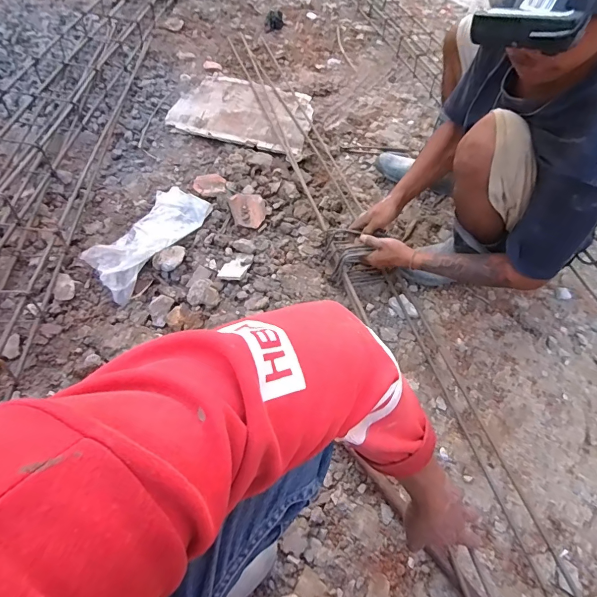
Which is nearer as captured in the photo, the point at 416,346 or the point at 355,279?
the point at 416,346

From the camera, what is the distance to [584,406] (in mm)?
817

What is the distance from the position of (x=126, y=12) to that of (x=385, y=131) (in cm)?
110.7

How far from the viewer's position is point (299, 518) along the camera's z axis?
64.9 cm

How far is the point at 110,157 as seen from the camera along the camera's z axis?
1.180m

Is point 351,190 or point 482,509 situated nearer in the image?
point 482,509

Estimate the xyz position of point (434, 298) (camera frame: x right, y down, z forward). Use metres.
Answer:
(0.321, -0.001, 0.932)

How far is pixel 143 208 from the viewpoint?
1046mm

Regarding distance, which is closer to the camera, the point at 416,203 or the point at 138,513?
the point at 138,513

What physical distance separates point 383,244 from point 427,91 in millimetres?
1023

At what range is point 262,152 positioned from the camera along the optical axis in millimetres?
1204

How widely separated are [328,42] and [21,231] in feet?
4.748

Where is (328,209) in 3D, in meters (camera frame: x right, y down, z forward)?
(0.084, -0.243, 1.085)

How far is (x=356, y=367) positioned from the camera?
0.913ft

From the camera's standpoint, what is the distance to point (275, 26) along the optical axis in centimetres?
170.8

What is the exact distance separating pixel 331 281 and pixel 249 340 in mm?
730

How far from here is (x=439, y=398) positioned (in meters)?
0.793

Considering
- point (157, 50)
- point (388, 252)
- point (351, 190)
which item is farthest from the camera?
point (157, 50)

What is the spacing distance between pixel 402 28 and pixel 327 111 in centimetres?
70.4

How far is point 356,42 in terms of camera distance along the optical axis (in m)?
1.711

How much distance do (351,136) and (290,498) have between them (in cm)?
127.0

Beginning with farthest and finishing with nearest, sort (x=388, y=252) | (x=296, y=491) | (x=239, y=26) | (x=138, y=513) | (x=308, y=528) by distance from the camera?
(x=239, y=26), (x=388, y=252), (x=308, y=528), (x=296, y=491), (x=138, y=513)

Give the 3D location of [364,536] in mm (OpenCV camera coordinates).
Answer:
(106, 381, 640)
